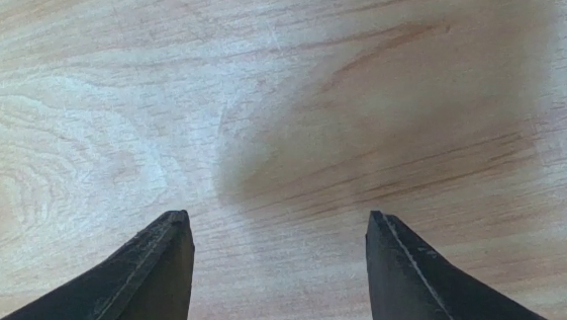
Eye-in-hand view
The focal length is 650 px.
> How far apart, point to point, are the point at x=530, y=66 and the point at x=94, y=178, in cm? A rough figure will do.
I'd say 11 centimetres.
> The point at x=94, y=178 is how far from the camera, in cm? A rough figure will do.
I'd estimate 17 centimetres.
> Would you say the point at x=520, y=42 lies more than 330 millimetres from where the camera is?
No
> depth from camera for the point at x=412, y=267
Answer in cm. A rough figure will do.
Estimated at 11 centimetres.
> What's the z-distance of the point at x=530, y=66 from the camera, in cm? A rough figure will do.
It's about 14 centimetres away.
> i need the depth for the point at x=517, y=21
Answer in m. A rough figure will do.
The depth is 0.13 metres.
